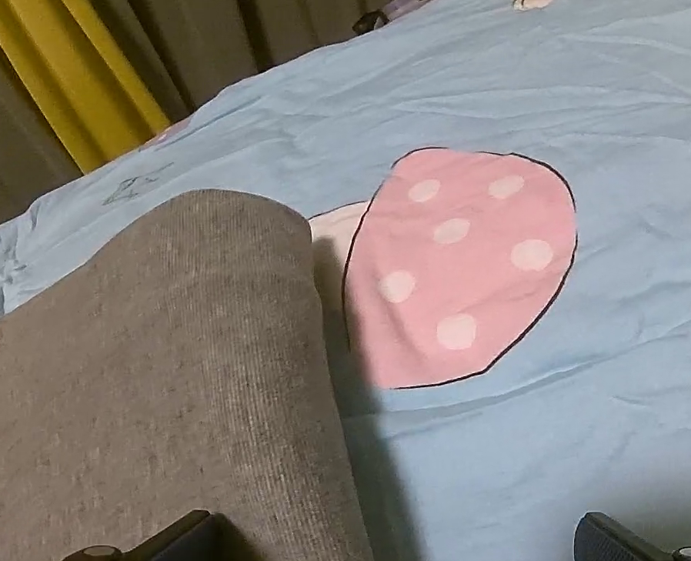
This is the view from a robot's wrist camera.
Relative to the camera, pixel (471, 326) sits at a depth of 8 inches.
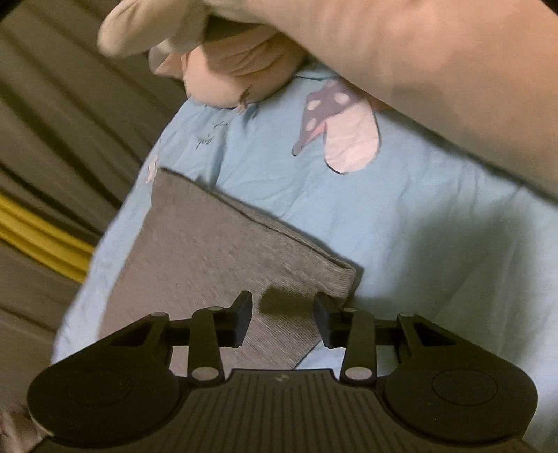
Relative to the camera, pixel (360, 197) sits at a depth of 7 inches.
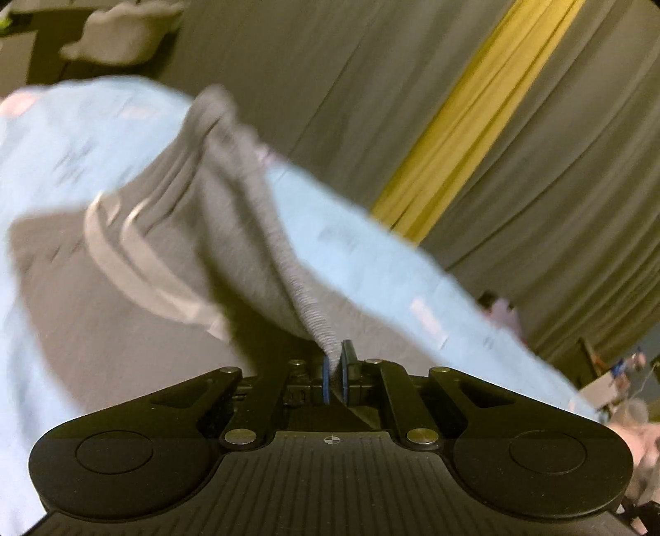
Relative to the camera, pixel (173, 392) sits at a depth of 3 inches.
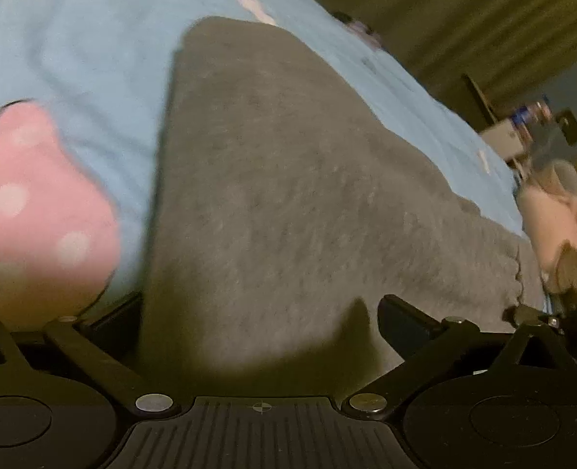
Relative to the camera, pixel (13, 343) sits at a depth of 3 inches.
